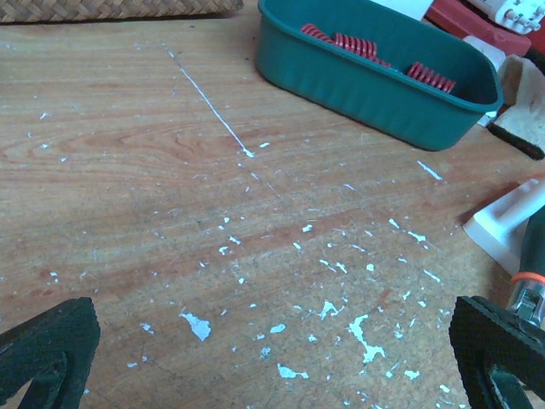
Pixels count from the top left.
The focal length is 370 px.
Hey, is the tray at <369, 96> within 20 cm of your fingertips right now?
Nope.

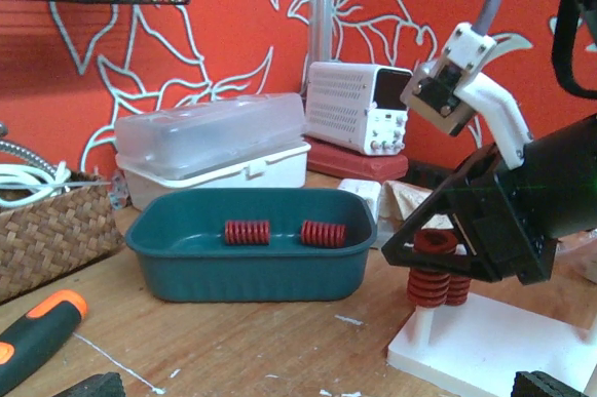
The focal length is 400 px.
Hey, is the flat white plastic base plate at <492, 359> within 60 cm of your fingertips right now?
Yep.

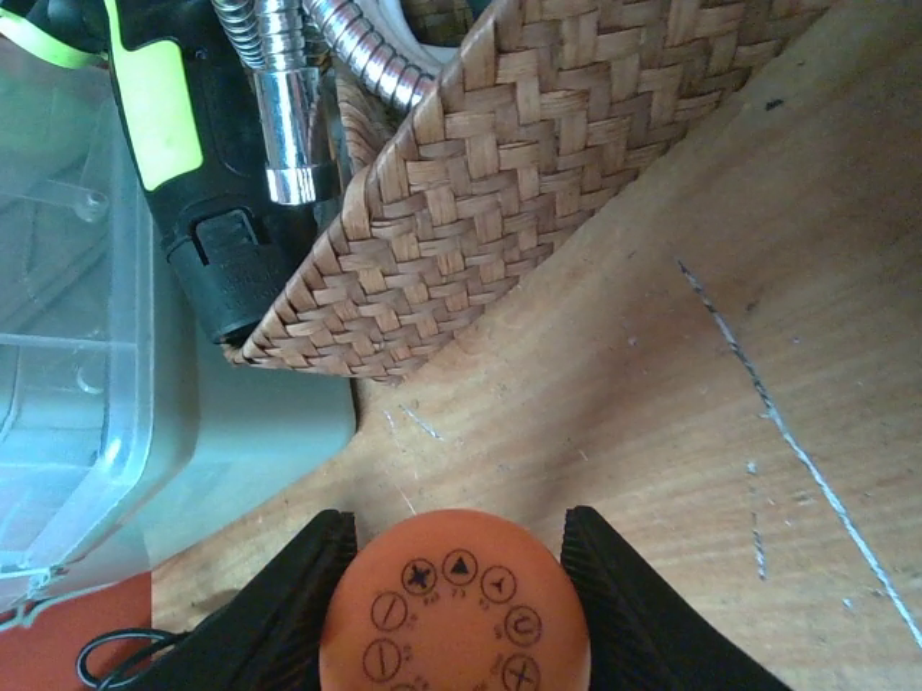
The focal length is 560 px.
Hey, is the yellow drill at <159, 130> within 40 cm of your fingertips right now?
Yep.

